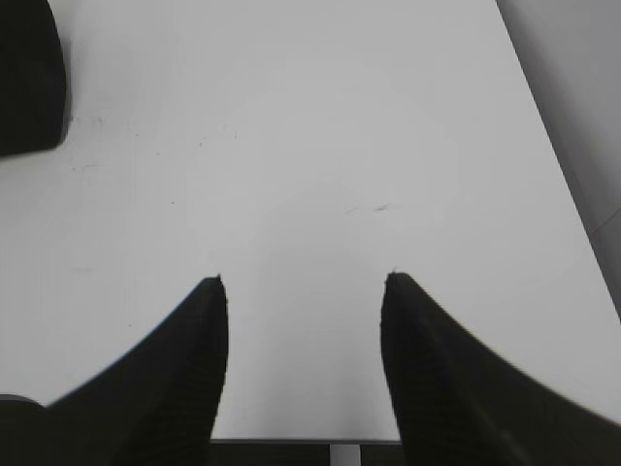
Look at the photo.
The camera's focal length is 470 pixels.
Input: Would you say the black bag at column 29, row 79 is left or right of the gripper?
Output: left
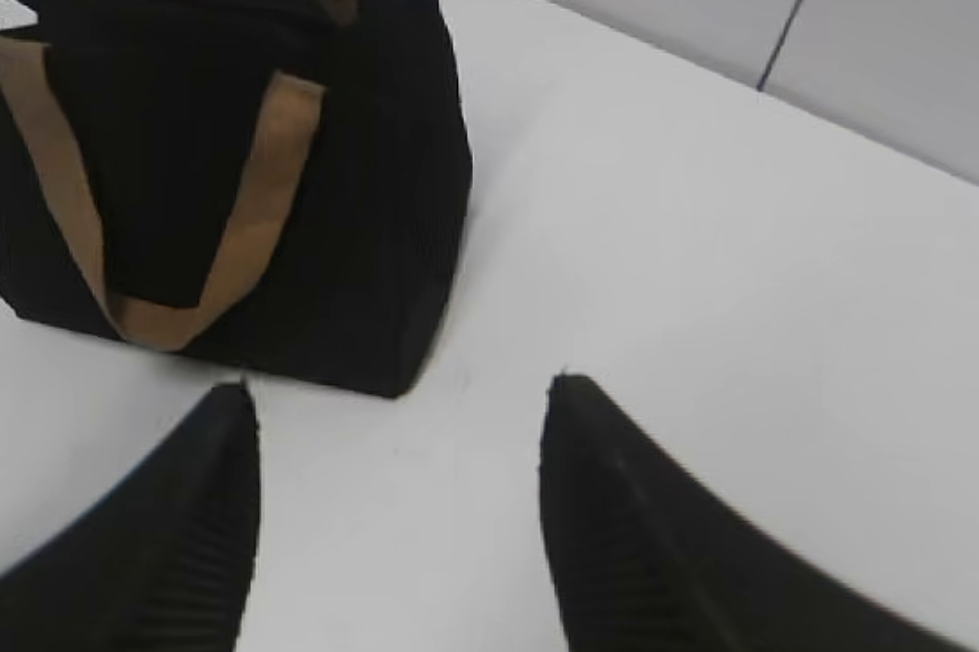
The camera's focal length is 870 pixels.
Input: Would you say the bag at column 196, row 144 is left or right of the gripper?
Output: left
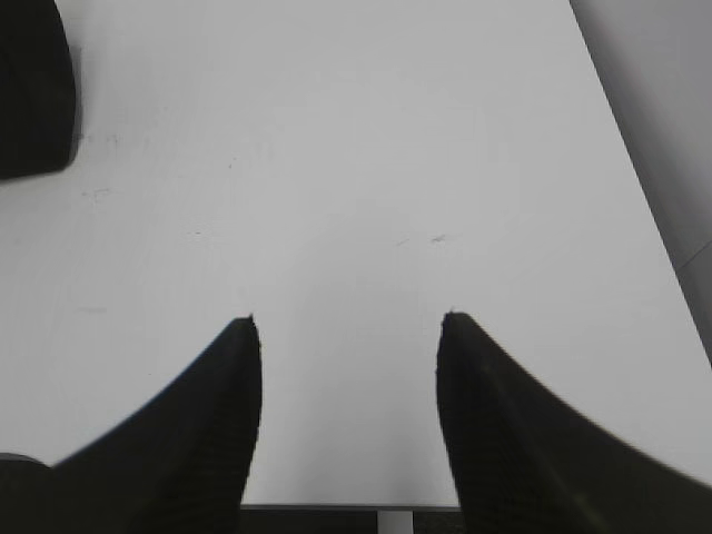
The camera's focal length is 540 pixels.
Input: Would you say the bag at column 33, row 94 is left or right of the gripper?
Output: left
